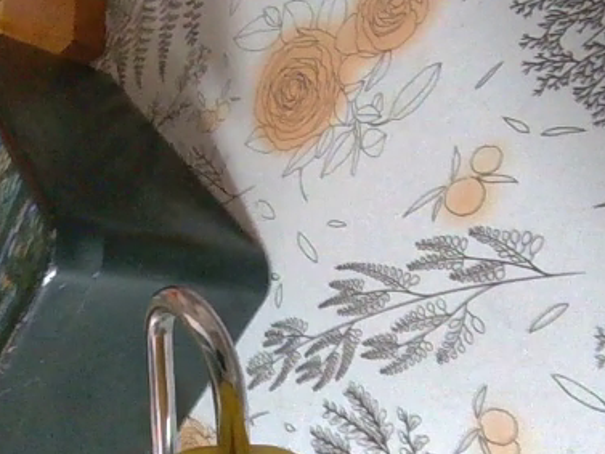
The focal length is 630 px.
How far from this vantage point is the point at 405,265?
0.19m

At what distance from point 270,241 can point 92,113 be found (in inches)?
3.68

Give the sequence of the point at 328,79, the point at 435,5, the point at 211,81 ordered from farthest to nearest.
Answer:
1. the point at 211,81
2. the point at 328,79
3. the point at 435,5

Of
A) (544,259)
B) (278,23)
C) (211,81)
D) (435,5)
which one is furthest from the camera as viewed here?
(211,81)

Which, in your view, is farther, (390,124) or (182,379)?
(182,379)

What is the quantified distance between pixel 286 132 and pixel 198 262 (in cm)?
6.1

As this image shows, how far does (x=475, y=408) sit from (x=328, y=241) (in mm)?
68

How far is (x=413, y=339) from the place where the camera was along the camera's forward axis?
0.18m

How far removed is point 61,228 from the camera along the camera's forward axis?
0.514ft

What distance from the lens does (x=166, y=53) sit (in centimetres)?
28.2

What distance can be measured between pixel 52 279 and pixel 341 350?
8.9 centimetres

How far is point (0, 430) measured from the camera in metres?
0.18

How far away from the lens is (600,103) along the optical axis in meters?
0.16

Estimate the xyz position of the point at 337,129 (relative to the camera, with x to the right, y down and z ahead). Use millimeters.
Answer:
(11, -32, 210)

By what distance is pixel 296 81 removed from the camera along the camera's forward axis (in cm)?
22.5

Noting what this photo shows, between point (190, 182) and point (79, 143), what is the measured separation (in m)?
0.05

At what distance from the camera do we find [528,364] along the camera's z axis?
159 mm

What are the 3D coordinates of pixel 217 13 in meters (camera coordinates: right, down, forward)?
(-0.036, -0.089, 0.261)

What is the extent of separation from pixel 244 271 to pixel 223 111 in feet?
0.24

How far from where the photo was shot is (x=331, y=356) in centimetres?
19.7

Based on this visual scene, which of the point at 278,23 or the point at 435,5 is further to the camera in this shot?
the point at 278,23

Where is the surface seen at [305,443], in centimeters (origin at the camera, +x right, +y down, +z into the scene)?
(0.1, 6.9, 19.8)

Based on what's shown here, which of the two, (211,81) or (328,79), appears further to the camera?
(211,81)
